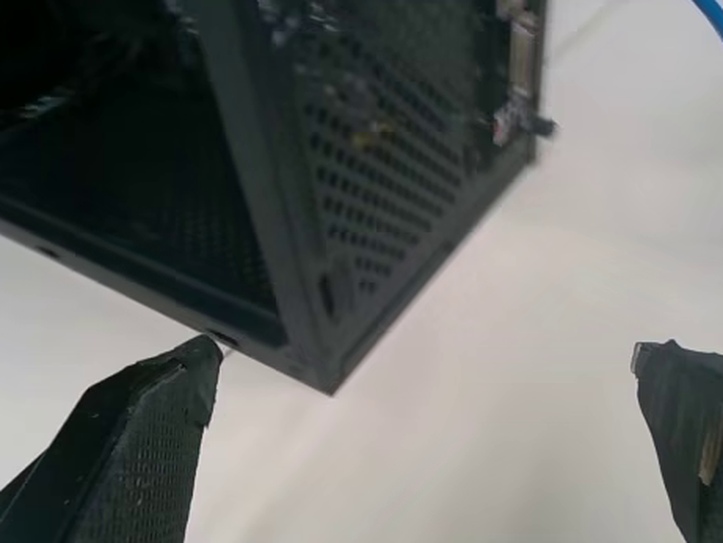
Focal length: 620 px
1. From the camera, how far is the point at column 372, row 308?
A) 16 centimeters
B) 24 centimeters
B
2. For this image, determine the depth of the point at column 60, row 273.
A) 32 centimeters
B) 18 centimeters
A
3. Report the point-to-point distance between the point at column 289, row 190 and the point at column 359, row 283.
A) 4 centimeters
B) 11 centimeters
C) 6 centimeters
D) 8 centimeters
C
4. The point at column 289, row 190 — depth?
A) 9 centimeters
B) 18 centimeters
C) 2 centimeters
D) 5 centimeters
B
5. Check whether the point at column 82, row 484 lies at a greater depth than the point at column 359, row 283.
A) Yes
B) No
B
6. Distance of the point at column 661, row 393 from the lens?
A) 15 centimeters
B) 43 centimeters
C) 25 centimeters
D) 9 centimeters
D
7. distance from camera to the point at column 496, row 512?
A) 8 centimeters
B) 18 centimeters
C) 2 centimeters
D) 4 centimeters
B
8. How far off is the point at column 372, row 308 from the point at column 496, row 512?
A) 14 centimeters
B) 23 centimeters
C) 9 centimeters
C
